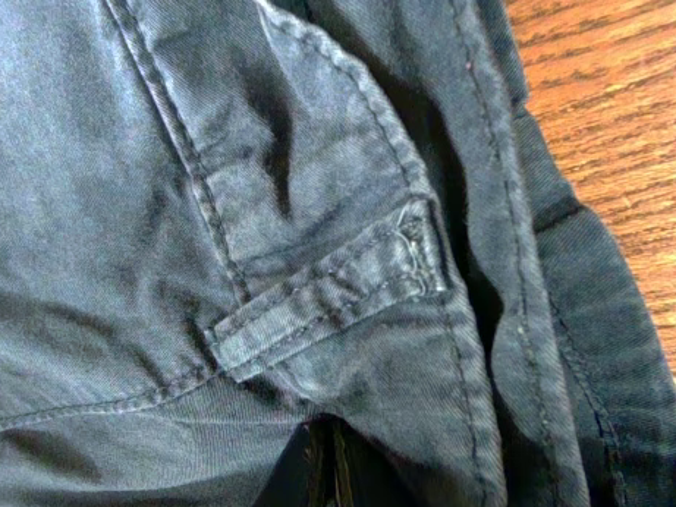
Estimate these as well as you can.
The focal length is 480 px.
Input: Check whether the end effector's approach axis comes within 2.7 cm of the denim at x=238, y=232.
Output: no
